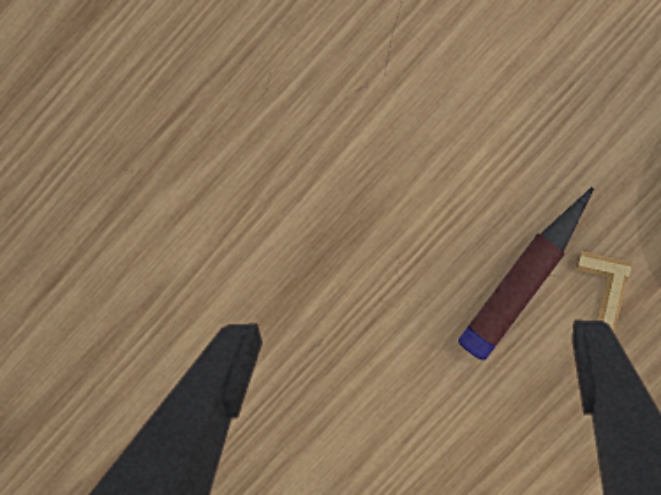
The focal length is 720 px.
Is pixel (161, 115) nearer the camera than the marker near (522, 282), or is it the reverse?
1. pixel (161, 115) 2. the marker near (522, 282)
Answer:
2. the marker near (522, 282)
Estimate the distance from the camera to the hex key near (612, 286).
1. 48 cm 2. 32 cm 3. 21 cm 4. 74 cm
Answer:
2. 32 cm
Tell me how far into the scene pixel (344, 370) sits, measured from the camera.
1. 54 cm 2. 82 cm 3. 36 cm 4. 24 cm
Answer:
3. 36 cm
please estimate depth for pixel (466, 376)
1. 34 cm 2. 61 cm
Answer:
1. 34 cm
Estimate the camera's range to pixel (524, 78).
1. 22 cm 2. 33 cm
Answer:
2. 33 cm
